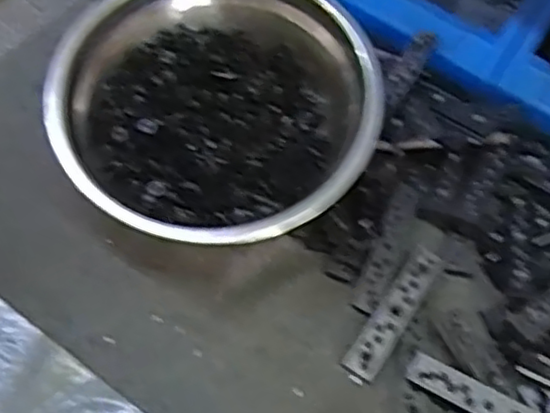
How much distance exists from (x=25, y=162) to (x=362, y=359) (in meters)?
0.250

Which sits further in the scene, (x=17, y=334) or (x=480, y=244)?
(x=480, y=244)

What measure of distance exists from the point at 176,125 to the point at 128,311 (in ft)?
0.418

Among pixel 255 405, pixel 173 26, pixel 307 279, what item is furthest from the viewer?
pixel 173 26

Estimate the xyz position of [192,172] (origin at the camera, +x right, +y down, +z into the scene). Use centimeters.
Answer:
(-5.3, -2.2, 43.4)

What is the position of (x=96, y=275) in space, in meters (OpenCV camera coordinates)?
(-0.107, 0.041, 0.406)

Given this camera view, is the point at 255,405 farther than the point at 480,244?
No

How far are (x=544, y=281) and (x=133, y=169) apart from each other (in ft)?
0.849

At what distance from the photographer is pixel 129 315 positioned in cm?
39.1

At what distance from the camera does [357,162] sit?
38.3cm

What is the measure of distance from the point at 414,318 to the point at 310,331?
62mm

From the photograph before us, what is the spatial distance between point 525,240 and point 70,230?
0.938 feet

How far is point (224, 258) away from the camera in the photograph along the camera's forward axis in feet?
1.372

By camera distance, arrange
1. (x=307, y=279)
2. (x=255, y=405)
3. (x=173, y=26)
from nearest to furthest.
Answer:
(x=255, y=405)
(x=307, y=279)
(x=173, y=26)

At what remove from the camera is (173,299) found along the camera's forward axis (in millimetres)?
400

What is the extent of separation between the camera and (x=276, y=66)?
1.522 feet

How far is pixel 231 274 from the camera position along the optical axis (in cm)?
41.2

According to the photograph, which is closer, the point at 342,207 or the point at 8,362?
the point at 8,362

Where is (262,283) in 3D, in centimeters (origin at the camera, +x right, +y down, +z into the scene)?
(-0.8, 4.7, 41.2)

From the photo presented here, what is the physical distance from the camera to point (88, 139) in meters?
0.426

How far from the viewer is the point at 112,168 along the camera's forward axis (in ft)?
1.355

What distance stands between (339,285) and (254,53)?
0.565ft

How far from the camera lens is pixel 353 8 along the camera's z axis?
49.9 centimetres
